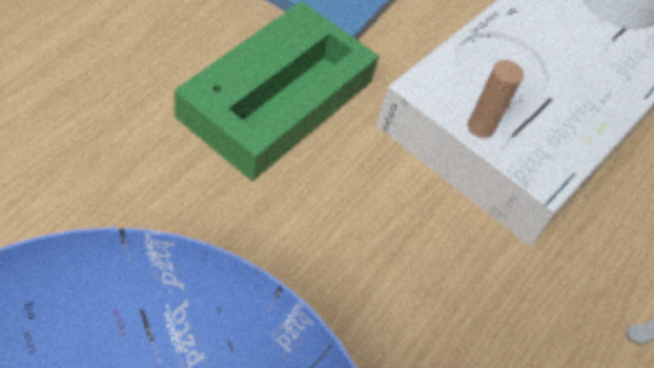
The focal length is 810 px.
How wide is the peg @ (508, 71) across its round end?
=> 1.2 centimeters
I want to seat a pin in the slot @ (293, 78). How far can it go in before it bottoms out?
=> 1.8 centimeters
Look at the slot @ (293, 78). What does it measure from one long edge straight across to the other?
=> 1.5 centimeters
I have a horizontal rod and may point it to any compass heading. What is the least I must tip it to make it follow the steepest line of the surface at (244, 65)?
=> 0°
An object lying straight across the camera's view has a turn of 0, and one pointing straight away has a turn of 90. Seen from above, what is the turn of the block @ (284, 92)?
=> 50°
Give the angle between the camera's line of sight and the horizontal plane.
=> 55°
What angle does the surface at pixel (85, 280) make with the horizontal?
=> 58°
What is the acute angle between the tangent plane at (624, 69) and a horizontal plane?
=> 0°
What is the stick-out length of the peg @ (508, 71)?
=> 3.6 centimeters
